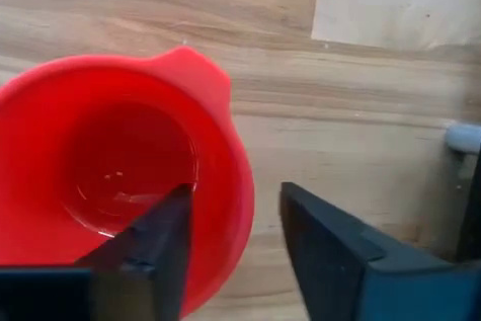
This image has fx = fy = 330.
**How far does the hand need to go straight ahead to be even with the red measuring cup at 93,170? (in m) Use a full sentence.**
Looking down the gripper's axis, the fingertips are behind the red measuring cup at 93,170 by 0.015 meters.

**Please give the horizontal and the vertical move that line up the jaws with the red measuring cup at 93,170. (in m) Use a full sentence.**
The gripper is lined up with the red measuring cup at 93,170 once it moves 0.054 meters left and 0.002 meters up.

